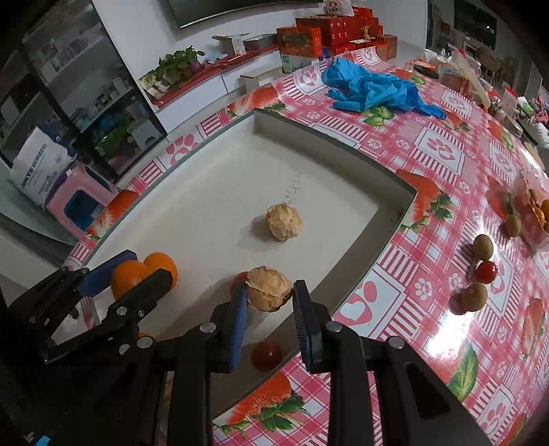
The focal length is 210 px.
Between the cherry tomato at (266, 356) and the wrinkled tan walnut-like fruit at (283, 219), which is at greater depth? the wrinkled tan walnut-like fruit
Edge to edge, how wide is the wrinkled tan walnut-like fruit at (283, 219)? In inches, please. 1.0 inches
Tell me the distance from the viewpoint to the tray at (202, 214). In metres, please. 0.210 metres
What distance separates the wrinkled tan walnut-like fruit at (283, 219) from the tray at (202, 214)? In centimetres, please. 9.3 centimetres
